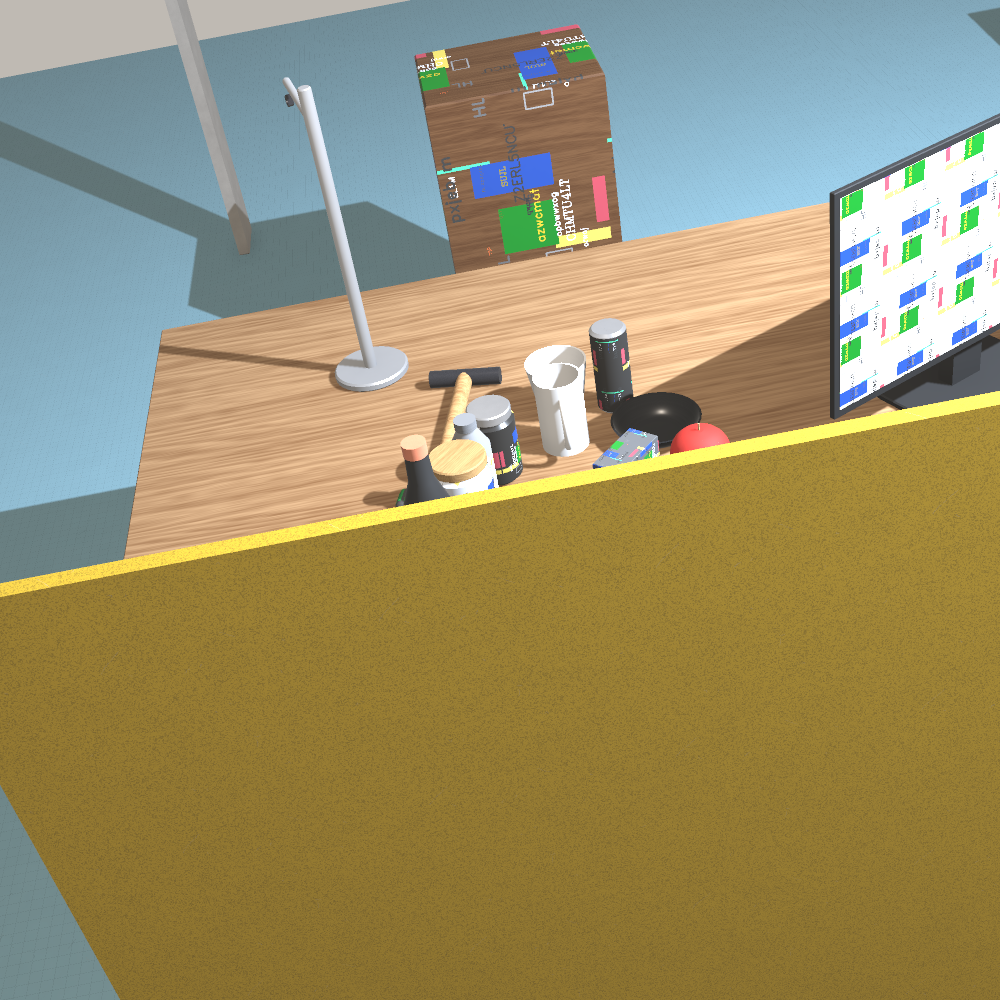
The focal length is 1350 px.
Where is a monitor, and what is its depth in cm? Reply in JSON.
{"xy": [918, 277], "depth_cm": 172.5}
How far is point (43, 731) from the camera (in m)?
1.295
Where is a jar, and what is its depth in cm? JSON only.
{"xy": [499, 434], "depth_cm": 182.3}
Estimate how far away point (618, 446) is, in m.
1.603
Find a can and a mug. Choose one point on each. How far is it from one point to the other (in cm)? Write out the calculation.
Can: at (610, 363), depth: about 192.0 cm
Mug: at (561, 409), depth: about 183.6 cm
Difference across the image: about 10.2 cm
Depth difference = 192.0 - 183.6 = 8.4 cm
Distance = sqrt(difference across the image^2 + depth difference^2) = sqrt(10.2^2 + 8.4^2) = 13.2 cm
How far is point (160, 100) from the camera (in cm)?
529.2
